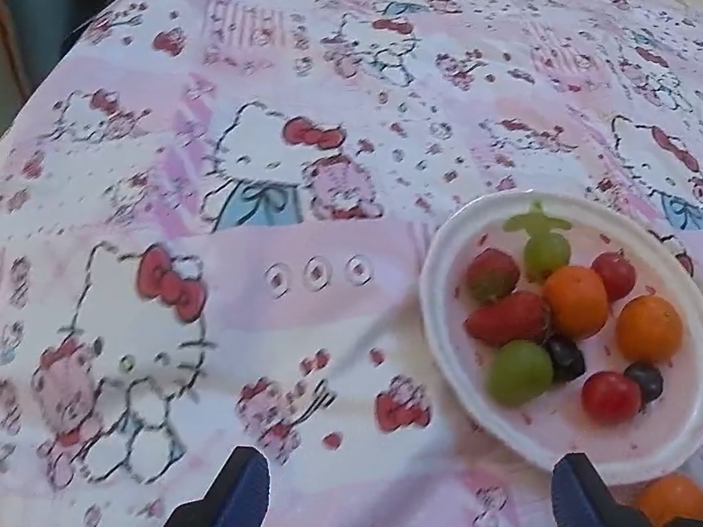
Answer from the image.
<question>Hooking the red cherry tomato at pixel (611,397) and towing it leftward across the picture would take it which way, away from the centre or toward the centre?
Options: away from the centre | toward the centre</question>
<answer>toward the centre</answer>
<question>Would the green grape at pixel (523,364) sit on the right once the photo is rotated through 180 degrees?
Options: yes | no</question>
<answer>no</answer>
